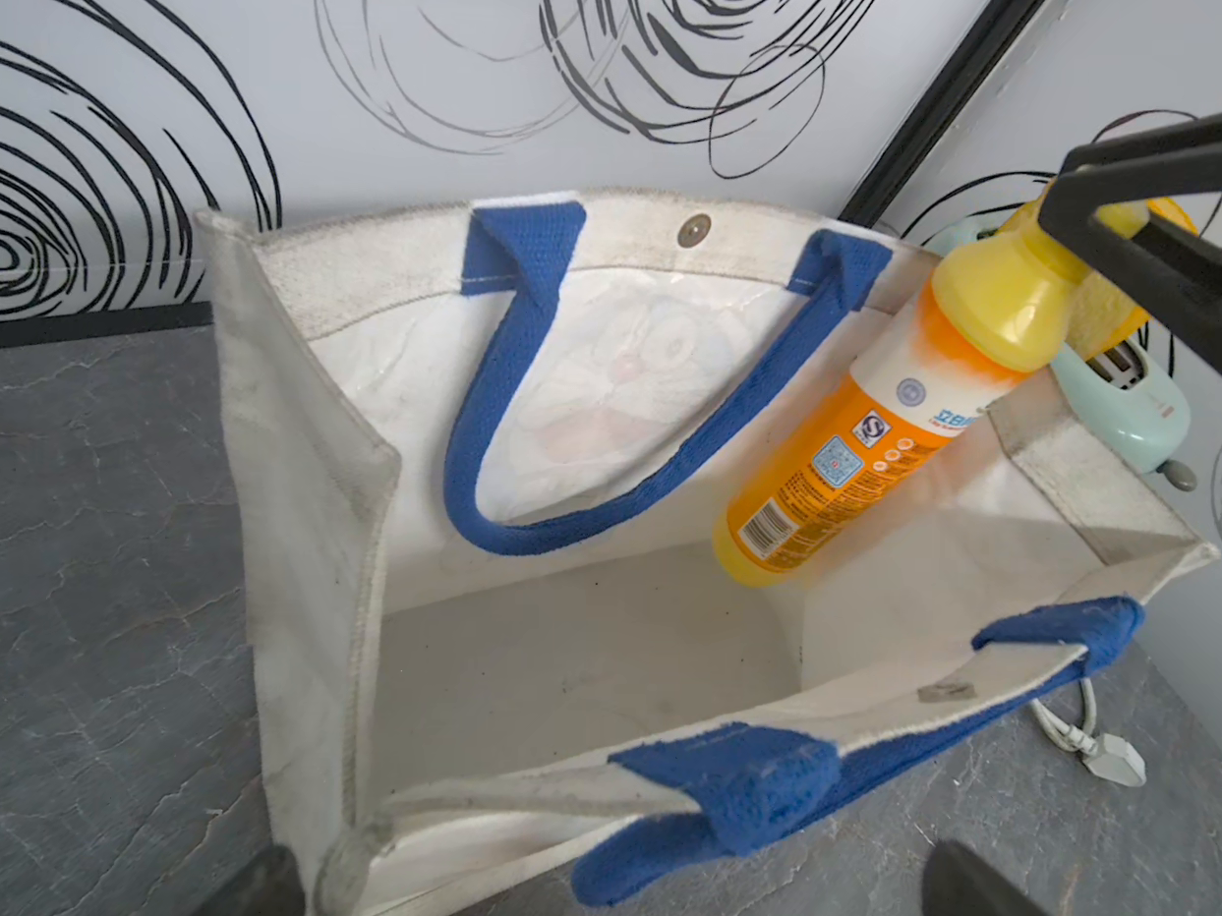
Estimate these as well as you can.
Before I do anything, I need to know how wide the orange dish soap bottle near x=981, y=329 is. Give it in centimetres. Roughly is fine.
5
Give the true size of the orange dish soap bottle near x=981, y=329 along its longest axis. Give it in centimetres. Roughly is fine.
21
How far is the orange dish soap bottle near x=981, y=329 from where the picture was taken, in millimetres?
236
